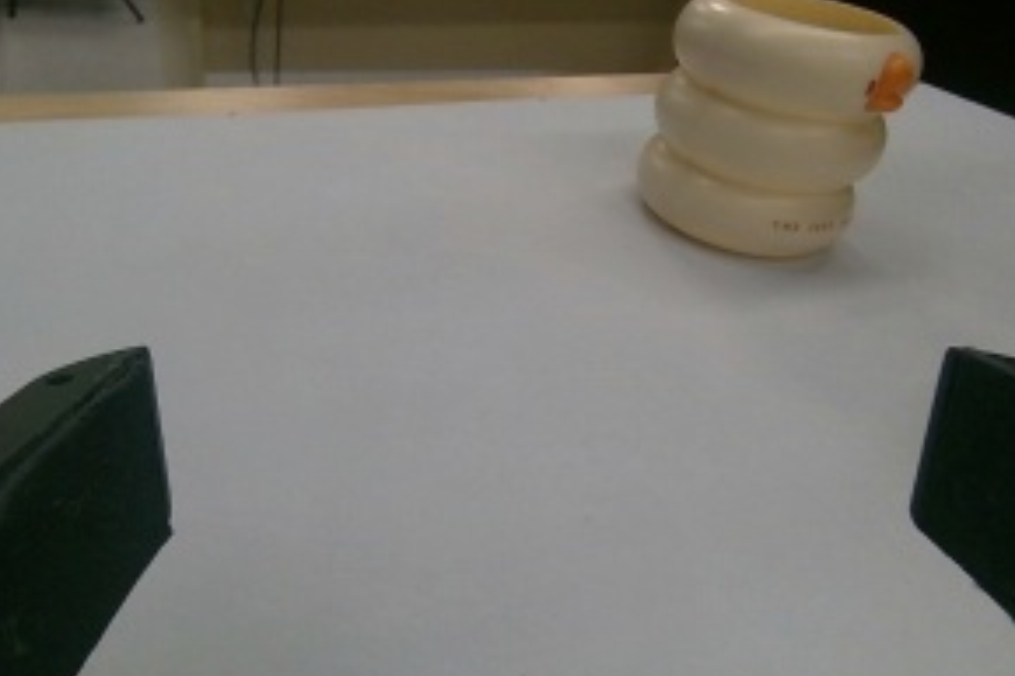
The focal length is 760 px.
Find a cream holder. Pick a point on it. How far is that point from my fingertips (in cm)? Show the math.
Where the fingertips would meet: at (526, 374), depth ≈ 11.2 cm
Cream holder: at (799, 64), depth ≈ 29.6 cm
Ahead = object depth - fingertip depth = 29.6 - 11.2 = 18.4 cm
Right of the fingertips ≈ 12.4 cm
Down from the fingertips ≈ -11.8 cm
Distance = √(ahead² + right² + down²) = √(18.4² + 12.4² + (-11.8)²) = 25.1 cm
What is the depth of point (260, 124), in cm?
40.6
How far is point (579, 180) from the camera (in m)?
0.397
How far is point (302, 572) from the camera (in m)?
0.185
